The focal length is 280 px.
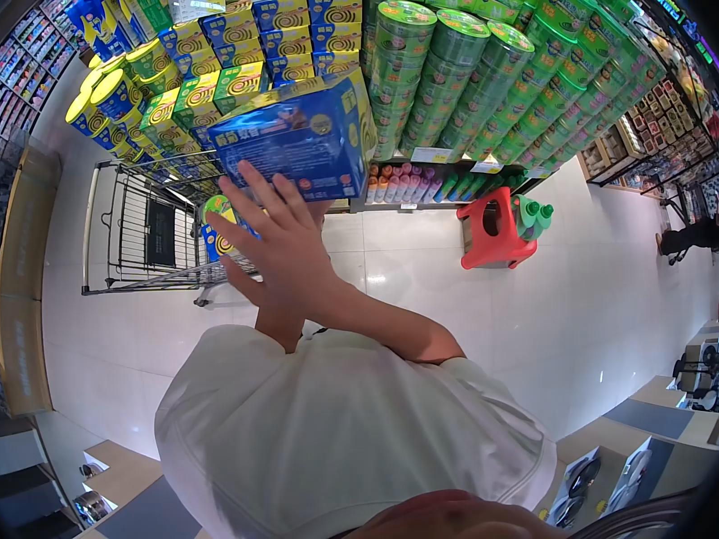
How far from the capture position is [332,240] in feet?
4.966

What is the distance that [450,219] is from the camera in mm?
1660

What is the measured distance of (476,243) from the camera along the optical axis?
138.4 centimetres

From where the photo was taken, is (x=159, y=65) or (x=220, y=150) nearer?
(x=220, y=150)

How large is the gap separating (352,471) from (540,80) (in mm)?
930

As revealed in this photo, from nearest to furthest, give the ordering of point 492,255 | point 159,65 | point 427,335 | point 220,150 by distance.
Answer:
point 220,150 → point 427,335 → point 159,65 → point 492,255

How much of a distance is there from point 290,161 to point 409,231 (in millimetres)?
1443

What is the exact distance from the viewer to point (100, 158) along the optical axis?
0.613m

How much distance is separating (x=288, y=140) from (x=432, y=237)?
1486mm

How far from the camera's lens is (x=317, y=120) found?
0.196 metres

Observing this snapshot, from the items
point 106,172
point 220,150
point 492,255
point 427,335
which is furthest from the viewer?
point 492,255

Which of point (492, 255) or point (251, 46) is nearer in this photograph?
point (251, 46)

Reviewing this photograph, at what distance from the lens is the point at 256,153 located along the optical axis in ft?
0.750

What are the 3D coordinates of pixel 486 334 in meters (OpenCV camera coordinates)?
(0.796, 0.410, 1.567)

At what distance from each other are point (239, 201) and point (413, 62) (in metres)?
0.573

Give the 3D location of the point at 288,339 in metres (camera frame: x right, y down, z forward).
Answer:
(-0.105, 0.107, 0.400)

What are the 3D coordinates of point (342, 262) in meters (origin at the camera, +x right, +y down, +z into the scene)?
(-0.092, -0.037, 1.519)

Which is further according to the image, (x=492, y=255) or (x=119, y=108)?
(x=492, y=255)

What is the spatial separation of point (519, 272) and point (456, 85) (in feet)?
4.518

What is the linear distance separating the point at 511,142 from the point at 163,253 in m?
1.409

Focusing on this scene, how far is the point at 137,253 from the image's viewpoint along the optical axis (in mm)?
748

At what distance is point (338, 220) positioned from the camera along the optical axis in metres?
1.562

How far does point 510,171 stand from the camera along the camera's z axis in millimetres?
1261
